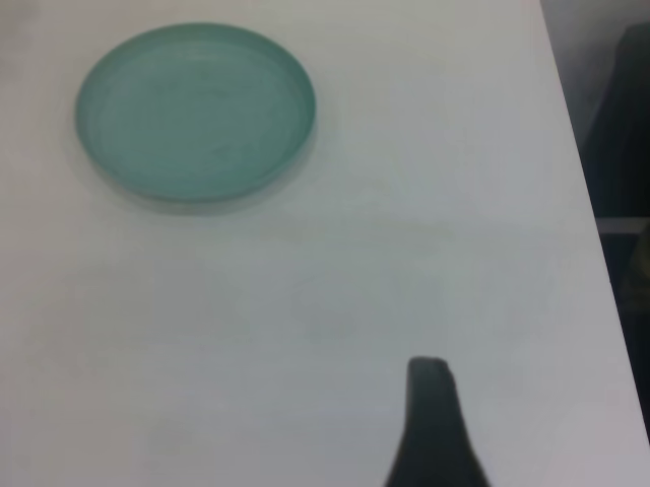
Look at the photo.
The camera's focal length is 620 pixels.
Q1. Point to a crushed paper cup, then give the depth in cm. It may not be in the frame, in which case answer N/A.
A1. N/A

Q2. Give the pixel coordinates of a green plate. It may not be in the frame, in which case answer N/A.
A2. [195, 109]

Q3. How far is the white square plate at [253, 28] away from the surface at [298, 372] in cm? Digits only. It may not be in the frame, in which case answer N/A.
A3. N/A

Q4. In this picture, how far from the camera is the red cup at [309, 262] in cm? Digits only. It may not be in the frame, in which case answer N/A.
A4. N/A

